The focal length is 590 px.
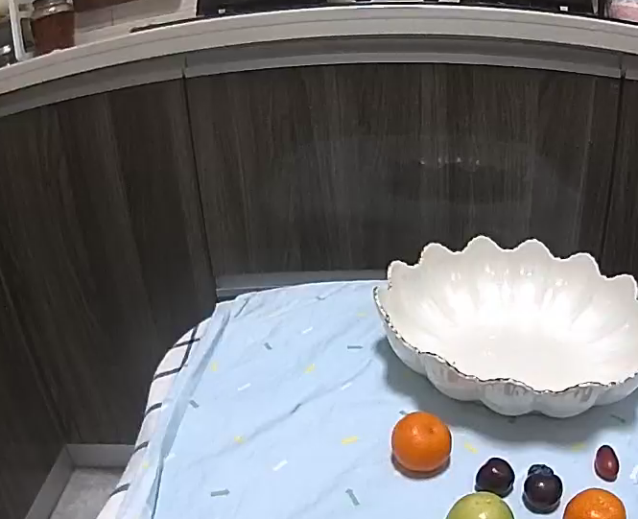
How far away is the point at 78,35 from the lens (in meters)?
1.25

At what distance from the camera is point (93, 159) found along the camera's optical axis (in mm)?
830

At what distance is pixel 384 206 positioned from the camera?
2.722 ft

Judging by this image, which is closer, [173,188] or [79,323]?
[173,188]

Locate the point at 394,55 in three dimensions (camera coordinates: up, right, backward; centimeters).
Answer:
(27.3, 9.3, -74.1)

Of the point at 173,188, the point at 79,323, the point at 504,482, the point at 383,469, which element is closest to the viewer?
the point at 504,482

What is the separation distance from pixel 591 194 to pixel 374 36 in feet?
1.22

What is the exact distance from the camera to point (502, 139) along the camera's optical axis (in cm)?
77.2

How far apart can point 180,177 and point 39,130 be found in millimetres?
239

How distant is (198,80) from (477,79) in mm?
367

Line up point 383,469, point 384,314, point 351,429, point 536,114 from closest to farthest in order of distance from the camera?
point 383,469
point 351,429
point 384,314
point 536,114

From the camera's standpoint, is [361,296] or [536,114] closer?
[361,296]

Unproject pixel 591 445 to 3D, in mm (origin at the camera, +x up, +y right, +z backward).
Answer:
(-147, 228, -436)

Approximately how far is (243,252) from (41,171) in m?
0.35

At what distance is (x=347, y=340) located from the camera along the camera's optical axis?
0.61 metres

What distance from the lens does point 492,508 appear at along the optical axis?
1.106 ft

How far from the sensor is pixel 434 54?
0.73 meters

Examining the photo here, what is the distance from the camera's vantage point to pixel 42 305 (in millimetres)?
941

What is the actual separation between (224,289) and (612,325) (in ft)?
1.86

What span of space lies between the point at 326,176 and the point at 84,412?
2.101 feet

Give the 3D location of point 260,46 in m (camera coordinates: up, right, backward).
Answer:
(0.288, -0.080, -0.752)

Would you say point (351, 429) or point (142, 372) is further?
point (142, 372)

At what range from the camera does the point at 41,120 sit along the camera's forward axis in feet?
2.65
